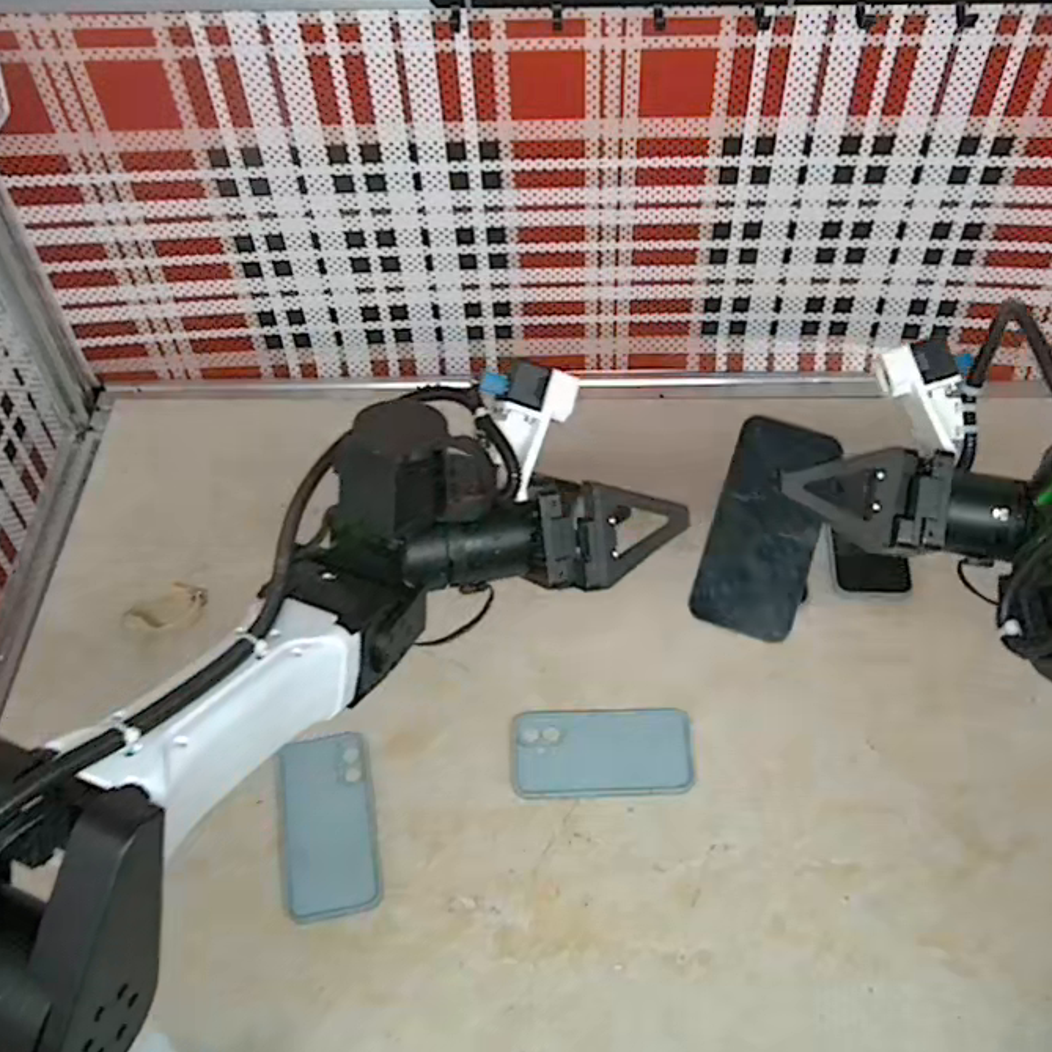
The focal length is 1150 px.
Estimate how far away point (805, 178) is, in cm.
109.5
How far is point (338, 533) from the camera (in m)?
0.687
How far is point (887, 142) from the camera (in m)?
1.063
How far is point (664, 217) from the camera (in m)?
1.131
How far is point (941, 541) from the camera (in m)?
0.722
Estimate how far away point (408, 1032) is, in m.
0.830
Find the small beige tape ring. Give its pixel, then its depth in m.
(181, 612), 1.041 m
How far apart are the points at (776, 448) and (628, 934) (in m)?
0.386
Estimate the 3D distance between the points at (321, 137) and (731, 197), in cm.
39.0
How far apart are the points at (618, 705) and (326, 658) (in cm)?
42.0
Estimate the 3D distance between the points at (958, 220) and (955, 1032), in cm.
73.1
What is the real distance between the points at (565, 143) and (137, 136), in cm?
38.7
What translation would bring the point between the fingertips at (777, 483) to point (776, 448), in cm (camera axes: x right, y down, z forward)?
-0.1, -2.4, 0.3
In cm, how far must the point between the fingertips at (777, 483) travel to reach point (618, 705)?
29.4
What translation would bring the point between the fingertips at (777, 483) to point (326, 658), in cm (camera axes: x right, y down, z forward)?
-26.8, 9.5, -17.1
